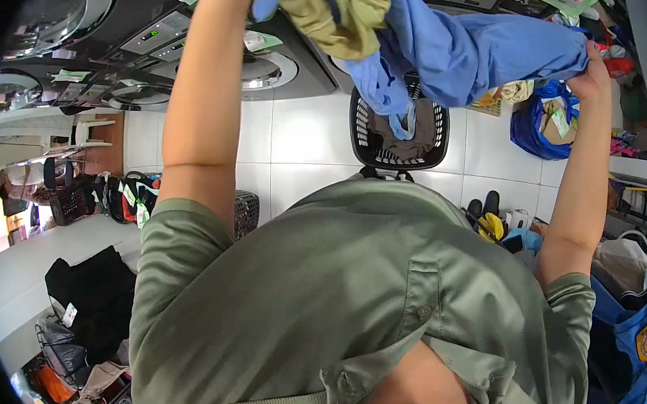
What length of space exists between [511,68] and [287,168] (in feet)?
4.451

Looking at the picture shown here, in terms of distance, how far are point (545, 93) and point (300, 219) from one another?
4.740 ft

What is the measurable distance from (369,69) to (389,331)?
0.312 m

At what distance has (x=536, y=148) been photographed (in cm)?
96.6

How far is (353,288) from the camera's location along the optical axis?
0.175 m

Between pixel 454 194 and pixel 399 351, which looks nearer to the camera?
pixel 399 351

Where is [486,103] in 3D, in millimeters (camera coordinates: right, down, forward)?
(917, -579, 1090)

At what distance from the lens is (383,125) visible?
101.1 cm

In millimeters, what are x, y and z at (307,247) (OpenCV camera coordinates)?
(-13, 36, 191)

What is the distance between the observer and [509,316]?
15.0 centimetres

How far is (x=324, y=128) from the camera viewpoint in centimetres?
143.2

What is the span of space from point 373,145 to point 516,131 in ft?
3.010

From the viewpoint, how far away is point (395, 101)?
0.387 meters

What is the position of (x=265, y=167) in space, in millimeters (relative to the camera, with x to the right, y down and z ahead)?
(-374, -223, 1535)

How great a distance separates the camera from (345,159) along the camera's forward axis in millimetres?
1446

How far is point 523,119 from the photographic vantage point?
98.5cm

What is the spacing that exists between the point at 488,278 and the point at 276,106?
149.9 cm

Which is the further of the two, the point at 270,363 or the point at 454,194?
the point at 454,194

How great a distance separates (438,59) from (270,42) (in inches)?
21.60

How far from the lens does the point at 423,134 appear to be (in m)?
0.993
